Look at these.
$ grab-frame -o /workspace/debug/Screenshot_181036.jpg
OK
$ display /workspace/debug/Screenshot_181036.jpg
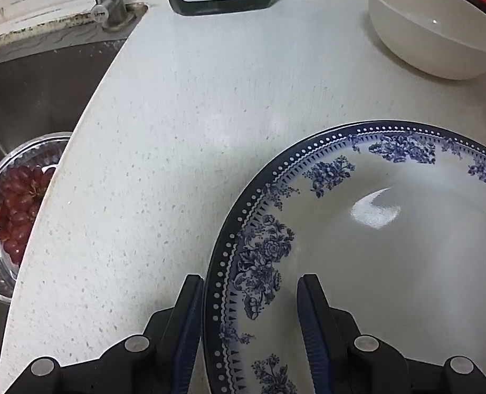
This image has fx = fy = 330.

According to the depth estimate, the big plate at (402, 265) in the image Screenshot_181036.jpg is 14 cm from the camera.
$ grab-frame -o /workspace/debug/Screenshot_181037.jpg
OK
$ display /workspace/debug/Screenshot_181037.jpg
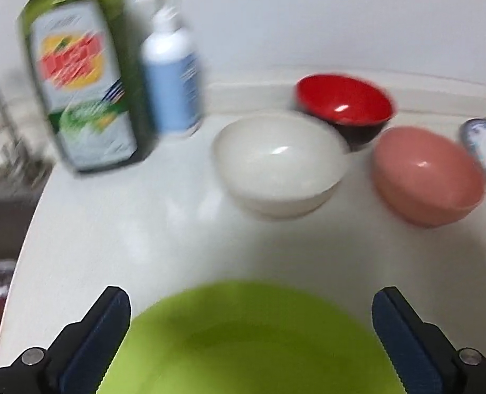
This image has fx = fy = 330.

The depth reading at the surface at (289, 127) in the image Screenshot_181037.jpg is 34 cm.
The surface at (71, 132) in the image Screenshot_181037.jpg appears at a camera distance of 30 cm.
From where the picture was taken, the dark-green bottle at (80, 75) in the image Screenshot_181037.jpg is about 26 cm away.
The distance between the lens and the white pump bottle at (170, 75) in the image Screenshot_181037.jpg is 32 cm.
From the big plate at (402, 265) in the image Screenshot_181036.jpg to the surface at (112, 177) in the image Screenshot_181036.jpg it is 16 cm.
